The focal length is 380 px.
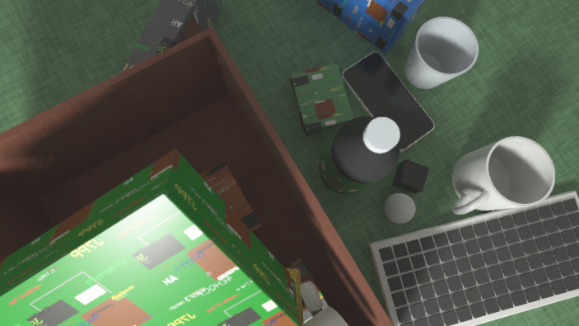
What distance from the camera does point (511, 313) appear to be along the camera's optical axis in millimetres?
489

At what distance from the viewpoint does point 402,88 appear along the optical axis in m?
0.544

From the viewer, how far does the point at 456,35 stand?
1.663ft

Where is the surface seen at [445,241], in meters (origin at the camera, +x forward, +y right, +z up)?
(0.499, 0.206, -0.102)

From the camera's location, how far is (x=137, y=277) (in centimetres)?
26.5

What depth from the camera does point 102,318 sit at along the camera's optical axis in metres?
0.279

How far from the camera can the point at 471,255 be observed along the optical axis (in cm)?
50.0

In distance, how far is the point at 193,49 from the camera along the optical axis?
383 millimetres

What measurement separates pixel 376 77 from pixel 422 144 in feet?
0.381

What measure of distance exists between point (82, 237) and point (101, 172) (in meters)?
0.286

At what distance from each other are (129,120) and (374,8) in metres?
0.339

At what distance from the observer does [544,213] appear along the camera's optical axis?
510mm

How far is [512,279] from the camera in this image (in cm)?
49.4

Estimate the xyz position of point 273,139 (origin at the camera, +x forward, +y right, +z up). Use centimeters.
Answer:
(35.8, -1.6, 2.3)

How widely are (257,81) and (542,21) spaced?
1.493ft

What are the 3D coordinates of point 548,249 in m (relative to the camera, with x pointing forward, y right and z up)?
(0.505, 0.347, -0.115)

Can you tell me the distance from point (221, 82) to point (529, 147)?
1.296 feet
